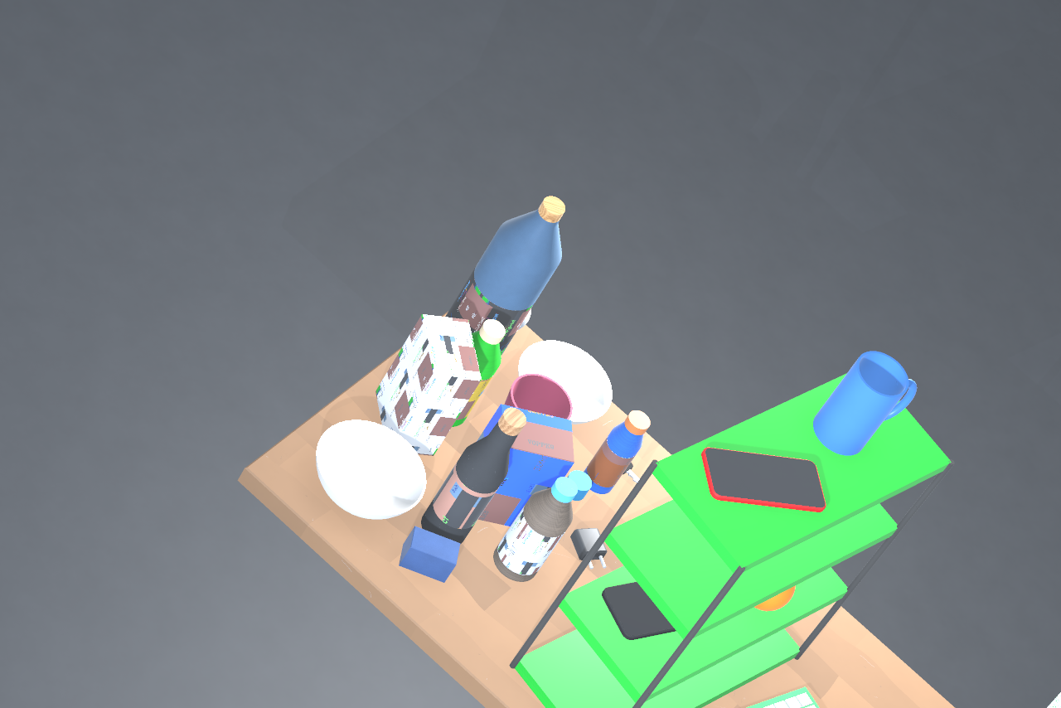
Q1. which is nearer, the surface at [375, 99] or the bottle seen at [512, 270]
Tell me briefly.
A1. The bottle seen at [512, 270] sits closer.

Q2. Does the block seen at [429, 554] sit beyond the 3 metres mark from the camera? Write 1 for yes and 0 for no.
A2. 1

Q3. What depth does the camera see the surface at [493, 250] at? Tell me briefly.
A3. It's 4.67 metres away.

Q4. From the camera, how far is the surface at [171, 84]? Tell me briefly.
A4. 6.07 metres.

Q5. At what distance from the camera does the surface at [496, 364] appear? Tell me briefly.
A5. The camera is 4.69 metres from the surface at [496, 364].

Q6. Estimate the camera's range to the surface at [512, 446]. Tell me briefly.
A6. About 4.57 metres.

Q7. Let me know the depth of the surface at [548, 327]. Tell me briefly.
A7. Roughly 6.07 metres from the viewpoint.

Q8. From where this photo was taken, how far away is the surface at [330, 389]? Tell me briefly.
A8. I'd estimate 5.79 metres.

